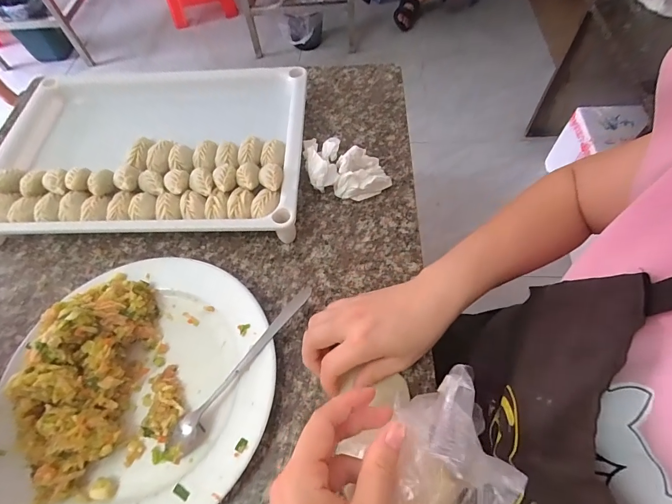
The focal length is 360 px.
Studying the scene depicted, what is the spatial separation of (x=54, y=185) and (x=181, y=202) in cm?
15.3

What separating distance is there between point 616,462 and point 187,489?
0.299 meters

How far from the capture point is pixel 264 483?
307 millimetres

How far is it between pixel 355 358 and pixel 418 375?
0.080 m

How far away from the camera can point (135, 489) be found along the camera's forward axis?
0.298 m

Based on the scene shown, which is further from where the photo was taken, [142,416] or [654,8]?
[654,8]

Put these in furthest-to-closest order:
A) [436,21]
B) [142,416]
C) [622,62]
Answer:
[436,21]
[622,62]
[142,416]

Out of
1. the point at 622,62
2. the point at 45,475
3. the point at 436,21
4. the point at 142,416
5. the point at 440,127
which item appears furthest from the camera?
the point at 436,21

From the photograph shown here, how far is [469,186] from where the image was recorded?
1.383 metres

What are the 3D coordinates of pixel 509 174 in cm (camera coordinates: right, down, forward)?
(64.9, -28.9, 136.5)

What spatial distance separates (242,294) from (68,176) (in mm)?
249

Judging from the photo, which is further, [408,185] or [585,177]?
[408,185]

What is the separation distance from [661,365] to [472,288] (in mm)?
135

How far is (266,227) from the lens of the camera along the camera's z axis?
381mm

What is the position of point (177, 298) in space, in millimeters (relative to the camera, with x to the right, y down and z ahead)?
(-165, 48, 378)

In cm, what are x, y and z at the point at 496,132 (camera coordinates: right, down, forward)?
(65.3, -48.5, 148.1)

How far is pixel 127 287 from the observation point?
0.360 m

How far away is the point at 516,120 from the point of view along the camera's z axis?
1519 millimetres

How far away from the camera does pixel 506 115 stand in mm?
1506

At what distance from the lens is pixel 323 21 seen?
1666mm

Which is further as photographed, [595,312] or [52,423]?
[52,423]

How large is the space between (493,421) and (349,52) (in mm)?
1890

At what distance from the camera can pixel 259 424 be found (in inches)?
12.14
